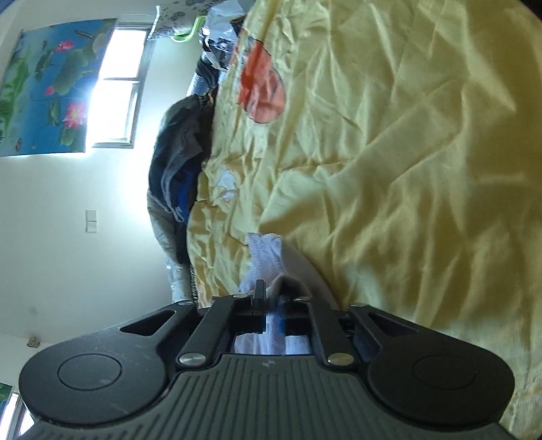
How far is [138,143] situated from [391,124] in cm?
193.3

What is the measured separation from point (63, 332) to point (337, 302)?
251.9cm

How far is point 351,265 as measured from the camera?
0.124m

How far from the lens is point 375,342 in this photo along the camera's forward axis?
62mm

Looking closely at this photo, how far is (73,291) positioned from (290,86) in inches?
87.73

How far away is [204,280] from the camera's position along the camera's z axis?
16.43 inches

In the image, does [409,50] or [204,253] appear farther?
[204,253]

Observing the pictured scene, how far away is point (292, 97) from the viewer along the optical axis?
175mm

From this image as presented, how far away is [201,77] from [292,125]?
0.791m

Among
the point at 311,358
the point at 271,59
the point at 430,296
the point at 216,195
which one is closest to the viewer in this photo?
the point at 311,358

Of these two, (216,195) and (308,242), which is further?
(216,195)

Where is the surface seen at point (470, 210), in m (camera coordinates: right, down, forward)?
(0.068, -0.006, 0.065)

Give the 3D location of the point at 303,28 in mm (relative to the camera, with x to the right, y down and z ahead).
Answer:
(29, -161, 157)

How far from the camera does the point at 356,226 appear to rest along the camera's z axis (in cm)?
12.2

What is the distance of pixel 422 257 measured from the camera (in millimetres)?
85

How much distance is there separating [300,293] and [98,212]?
1.971 m

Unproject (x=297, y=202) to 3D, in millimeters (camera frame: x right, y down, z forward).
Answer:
(20, -17, 172)

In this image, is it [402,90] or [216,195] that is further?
[216,195]

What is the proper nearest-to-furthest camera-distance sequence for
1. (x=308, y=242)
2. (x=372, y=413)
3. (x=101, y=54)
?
(x=372, y=413), (x=308, y=242), (x=101, y=54)

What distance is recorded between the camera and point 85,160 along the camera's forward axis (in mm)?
1486

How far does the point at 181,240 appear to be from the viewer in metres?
0.797

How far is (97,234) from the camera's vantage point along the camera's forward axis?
1620 mm

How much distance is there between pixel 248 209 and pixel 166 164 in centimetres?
30.1
